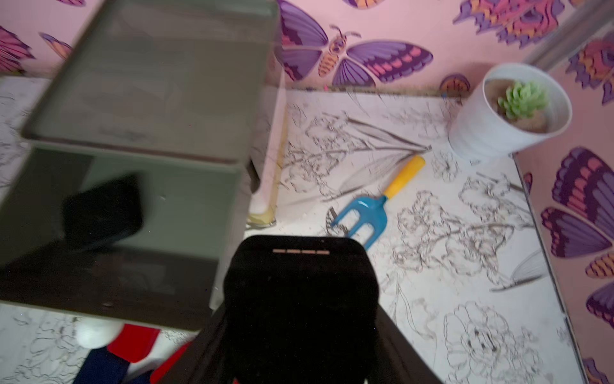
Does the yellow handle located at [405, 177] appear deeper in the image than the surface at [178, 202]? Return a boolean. true
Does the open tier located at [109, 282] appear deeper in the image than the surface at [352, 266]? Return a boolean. true
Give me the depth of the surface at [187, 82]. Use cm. 21.1 centimeters
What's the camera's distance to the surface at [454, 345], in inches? 12.7 inches
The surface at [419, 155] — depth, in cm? 42.5 centimeters
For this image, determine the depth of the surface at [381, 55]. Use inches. 17.2 inches
